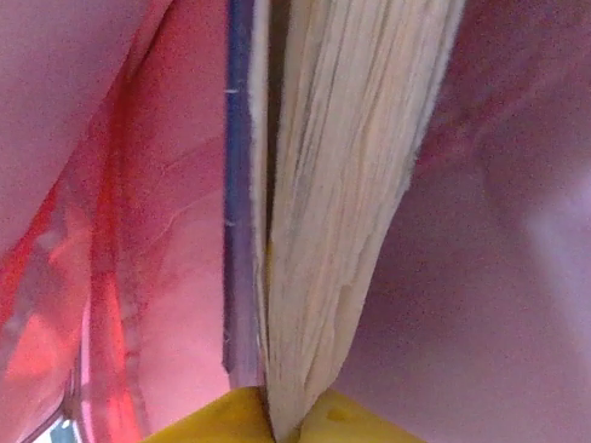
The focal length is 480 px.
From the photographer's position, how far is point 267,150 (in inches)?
2.69

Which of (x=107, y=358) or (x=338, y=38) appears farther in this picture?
(x=107, y=358)

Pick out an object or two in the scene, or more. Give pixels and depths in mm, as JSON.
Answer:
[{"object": "book", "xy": [348, 138], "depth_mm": 72}]

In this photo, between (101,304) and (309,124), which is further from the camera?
(101,304)

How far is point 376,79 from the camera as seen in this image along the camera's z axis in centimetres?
7.0

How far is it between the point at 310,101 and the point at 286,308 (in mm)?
31

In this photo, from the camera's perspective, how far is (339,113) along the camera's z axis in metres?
0.070

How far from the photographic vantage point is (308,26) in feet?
0.212

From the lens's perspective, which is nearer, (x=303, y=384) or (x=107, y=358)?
(x=303, y=384)

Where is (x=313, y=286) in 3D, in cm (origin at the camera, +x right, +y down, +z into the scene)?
(0.3, 1.0, 7.5)

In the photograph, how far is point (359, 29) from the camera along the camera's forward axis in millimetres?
67

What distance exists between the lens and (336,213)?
0.243 feet

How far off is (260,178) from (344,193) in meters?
0.014

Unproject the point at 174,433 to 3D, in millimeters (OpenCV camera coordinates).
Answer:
(-19, 33, 71)

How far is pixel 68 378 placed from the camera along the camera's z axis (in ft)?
0.737

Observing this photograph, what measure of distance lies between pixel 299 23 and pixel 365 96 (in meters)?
0.014

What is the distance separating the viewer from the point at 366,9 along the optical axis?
6.6 centimetres
